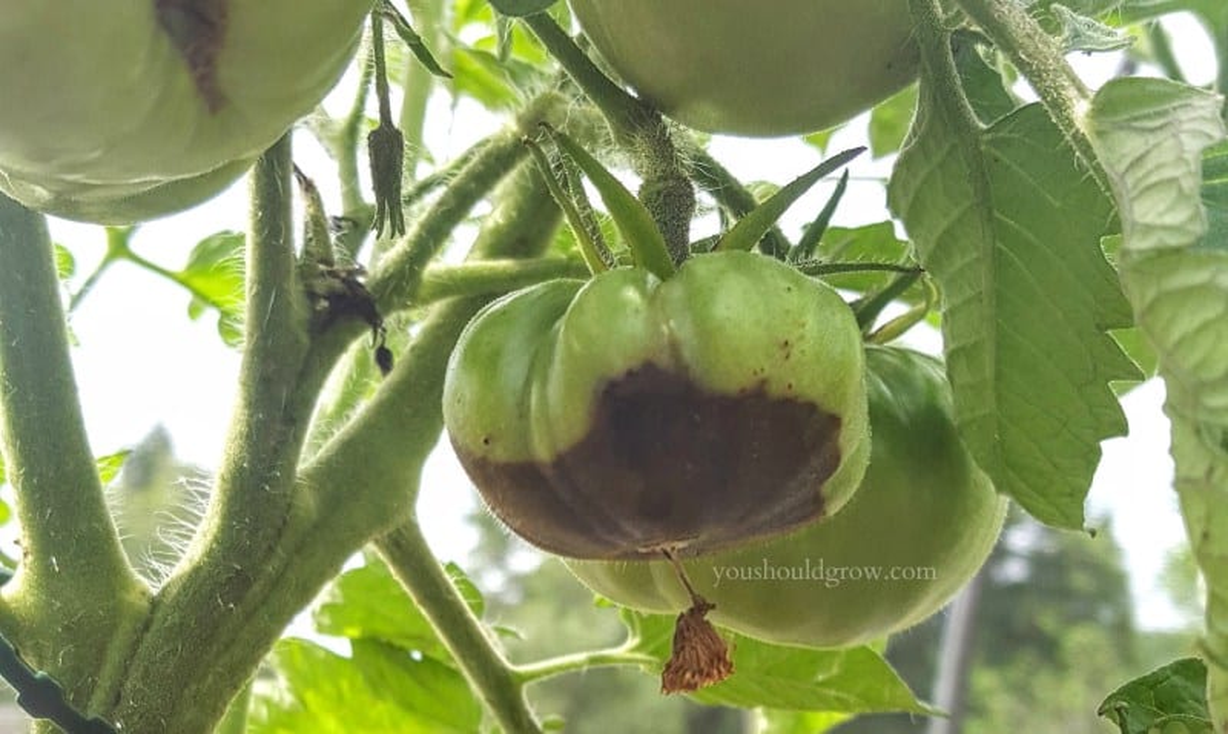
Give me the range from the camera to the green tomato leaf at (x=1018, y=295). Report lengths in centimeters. Around 31.4 cm.
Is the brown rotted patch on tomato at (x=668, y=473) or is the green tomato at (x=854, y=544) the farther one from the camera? The green tomato.
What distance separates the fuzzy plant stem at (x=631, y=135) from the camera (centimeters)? Around 31.7 cm.
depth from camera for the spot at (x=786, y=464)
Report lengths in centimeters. Around 28.6 cm.
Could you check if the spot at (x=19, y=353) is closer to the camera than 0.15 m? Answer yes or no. No.
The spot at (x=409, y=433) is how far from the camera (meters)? Around 0.355 m.
